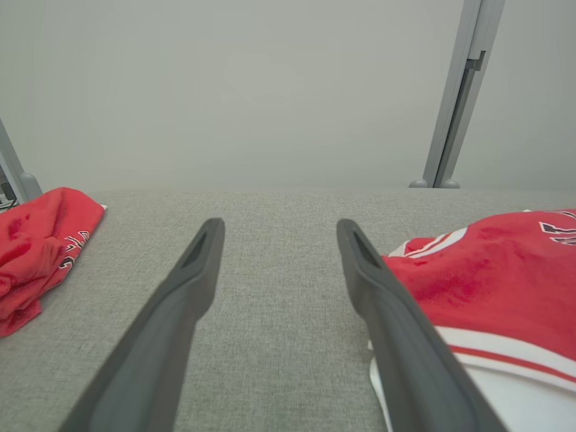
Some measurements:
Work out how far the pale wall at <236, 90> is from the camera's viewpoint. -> Measured from the camera, the pale wall at <236, 90> is 58.3 centimetres away.
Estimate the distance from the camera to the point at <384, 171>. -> From the lens, the point at <384, 171> is about 65.8 centimetres away.
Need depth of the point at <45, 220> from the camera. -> The distance between the camera and the point at <45, 220> comes out to 27.2 centimetres.
